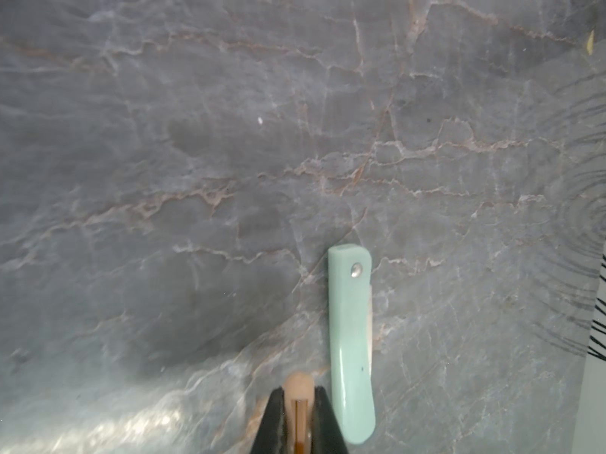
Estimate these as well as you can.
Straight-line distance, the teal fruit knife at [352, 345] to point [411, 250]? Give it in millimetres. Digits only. 61
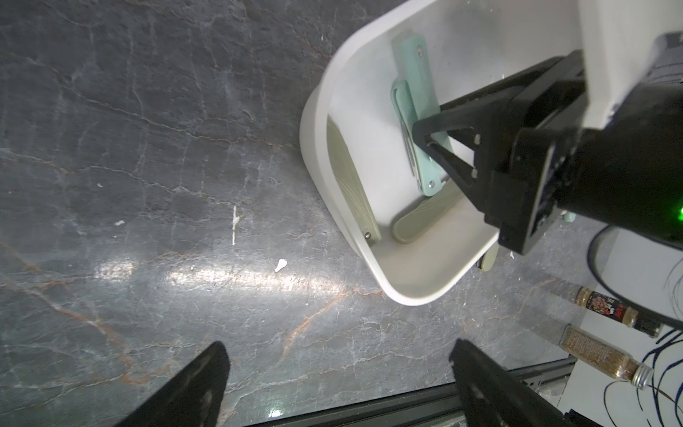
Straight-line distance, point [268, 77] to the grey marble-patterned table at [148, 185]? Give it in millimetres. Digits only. 93
